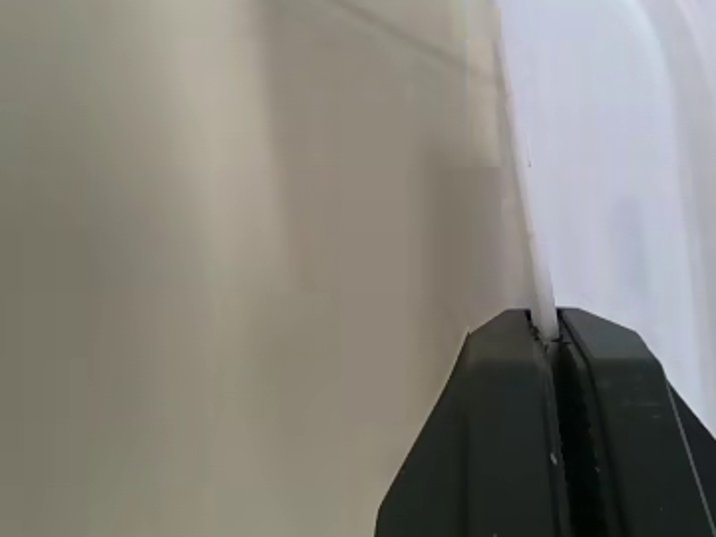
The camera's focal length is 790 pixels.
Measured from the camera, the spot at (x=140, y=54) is 19.1 cm away.
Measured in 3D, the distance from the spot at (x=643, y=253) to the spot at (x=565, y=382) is 8.5 cm.
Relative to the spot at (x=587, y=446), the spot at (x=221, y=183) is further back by 12.4 cm.
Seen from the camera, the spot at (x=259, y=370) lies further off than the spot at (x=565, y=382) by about 10.1 cm.
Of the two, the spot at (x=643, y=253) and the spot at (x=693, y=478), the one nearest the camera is the spot at (x=693, y=478).
